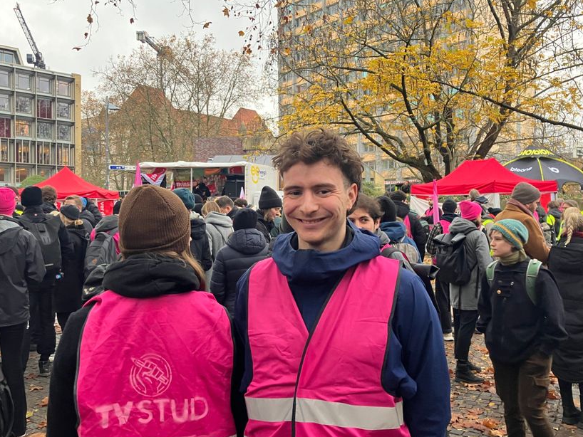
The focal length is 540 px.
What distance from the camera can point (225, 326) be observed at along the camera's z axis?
1.92m

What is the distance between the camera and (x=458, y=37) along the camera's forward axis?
13978 millimetres

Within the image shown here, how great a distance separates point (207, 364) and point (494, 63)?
1206cm

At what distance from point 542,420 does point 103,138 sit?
6001 cm

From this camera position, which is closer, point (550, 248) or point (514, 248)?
point (514, 248)

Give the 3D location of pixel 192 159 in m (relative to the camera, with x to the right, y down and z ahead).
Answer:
(-7.44, -4.43, 40.93)

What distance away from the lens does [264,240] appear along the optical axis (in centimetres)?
516

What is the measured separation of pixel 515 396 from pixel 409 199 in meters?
11.0

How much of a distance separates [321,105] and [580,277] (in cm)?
1077

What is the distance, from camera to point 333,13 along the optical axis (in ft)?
58.3

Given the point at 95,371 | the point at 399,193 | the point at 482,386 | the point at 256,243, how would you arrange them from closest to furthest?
the point at 95,371 → the point at 256,243 → the point at 482,386 → the point at 399,193

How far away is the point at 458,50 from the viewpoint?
41.9 ft

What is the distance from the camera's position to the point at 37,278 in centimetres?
469

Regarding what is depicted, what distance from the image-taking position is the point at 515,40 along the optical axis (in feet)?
41.5

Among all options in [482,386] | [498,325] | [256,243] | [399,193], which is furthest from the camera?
[399,193]

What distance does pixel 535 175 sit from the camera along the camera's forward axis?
68.8 ft

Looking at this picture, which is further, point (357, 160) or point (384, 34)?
point (384, 34)

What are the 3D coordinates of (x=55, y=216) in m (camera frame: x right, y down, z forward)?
(-2.77, -0.03, 6.37)

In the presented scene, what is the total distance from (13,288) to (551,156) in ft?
72.6

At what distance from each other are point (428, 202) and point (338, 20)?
17.6 ft

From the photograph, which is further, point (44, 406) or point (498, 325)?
point (44, 406)

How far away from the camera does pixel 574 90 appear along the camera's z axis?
40.9ft

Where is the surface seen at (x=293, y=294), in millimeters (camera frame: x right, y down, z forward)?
(6, 265, 1897)
